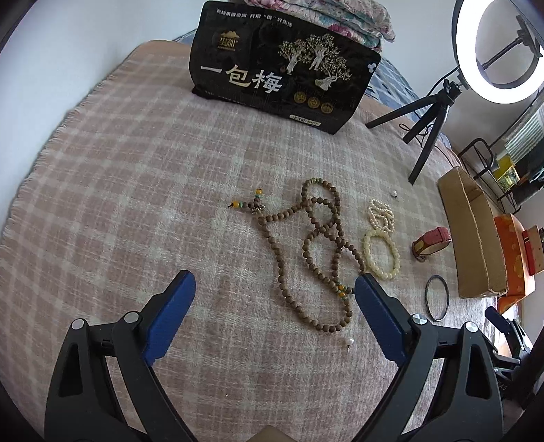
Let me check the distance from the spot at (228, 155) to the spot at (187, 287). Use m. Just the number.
0.162

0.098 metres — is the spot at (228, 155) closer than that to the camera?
nope

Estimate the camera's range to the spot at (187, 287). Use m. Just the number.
0.102

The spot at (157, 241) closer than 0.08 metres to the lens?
nope

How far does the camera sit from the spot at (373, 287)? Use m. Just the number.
0.095

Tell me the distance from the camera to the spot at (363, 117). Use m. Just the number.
0.357

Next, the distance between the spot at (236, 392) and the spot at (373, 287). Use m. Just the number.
0.139

